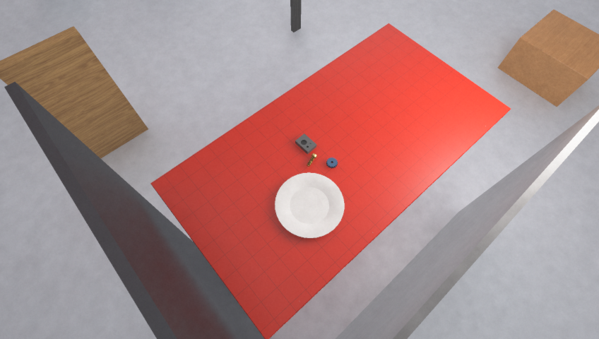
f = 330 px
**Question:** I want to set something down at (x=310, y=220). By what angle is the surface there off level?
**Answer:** 1 deg

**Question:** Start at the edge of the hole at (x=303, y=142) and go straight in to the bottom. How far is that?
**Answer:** 1.1 centimetres

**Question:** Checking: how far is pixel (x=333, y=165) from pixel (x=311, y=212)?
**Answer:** 18.3 centimetres

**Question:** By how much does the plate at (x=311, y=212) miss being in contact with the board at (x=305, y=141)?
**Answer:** 7.9 centimetres

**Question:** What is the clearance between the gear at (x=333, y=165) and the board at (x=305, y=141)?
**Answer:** 6.5 centimetres

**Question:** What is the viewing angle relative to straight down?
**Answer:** 27 deg

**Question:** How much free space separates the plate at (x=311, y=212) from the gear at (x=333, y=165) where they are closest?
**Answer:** 4.3 centimetres

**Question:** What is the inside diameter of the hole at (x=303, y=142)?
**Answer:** 2.1 centimetres

